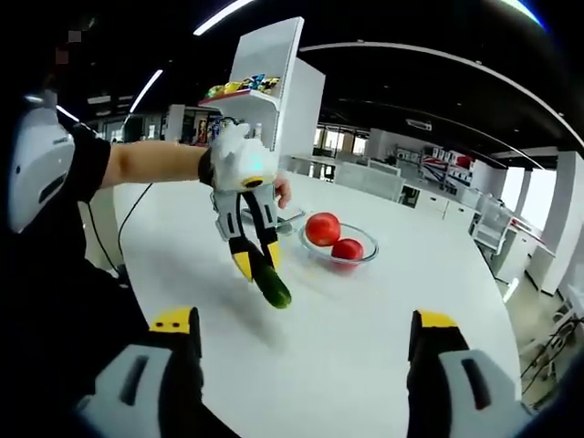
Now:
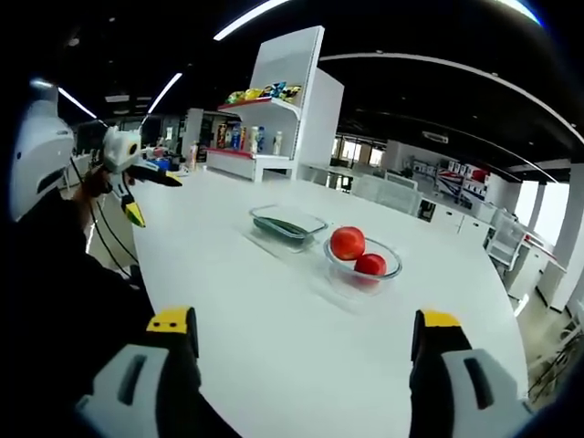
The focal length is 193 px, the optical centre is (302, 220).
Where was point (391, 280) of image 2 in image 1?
[368, 264]
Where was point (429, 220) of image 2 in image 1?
[413, 206]
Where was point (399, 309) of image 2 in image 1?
[379, 293]
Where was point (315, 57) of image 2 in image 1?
[294, 49]
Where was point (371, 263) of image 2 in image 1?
[348, 248]
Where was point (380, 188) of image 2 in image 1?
[363, 176]
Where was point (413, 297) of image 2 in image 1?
[395, 282]
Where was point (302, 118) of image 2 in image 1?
[281, 109]
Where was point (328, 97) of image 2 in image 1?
[309, 87]
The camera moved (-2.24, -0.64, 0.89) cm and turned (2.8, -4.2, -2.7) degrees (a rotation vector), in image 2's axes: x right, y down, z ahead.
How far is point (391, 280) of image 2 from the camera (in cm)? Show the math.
In image 1: (368, 264)
Lens distortion: too large to triangulate
Estimated depth ≈ 40.5 cm
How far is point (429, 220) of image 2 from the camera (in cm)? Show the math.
In image 1: (413, 206)
Lens distortion: too large to triangulate
Estimated depth ≈ 209.3 cm
